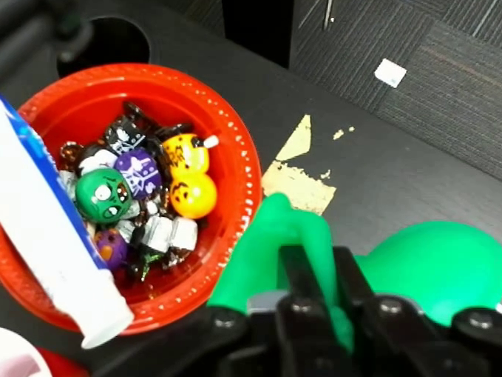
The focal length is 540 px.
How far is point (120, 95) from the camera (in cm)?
35.9
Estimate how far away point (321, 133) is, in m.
0.39
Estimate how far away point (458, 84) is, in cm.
122.0
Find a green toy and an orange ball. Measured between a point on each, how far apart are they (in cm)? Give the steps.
Green toy: at (103, 193), depth ≈ 31.7 cm
Orange ball: at (191, 187), depth ≈ 33.9 cm
Gap across the image ≈ 5.1 cm
Depth gap = 33.9 - 31.7 = 2.2 cm
Total distance = √(gap across the image² + depth gap²) = √(5.1² + 2.2²) = 5.6 cm
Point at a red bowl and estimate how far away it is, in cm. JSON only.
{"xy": [70, 113], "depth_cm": 36.2}
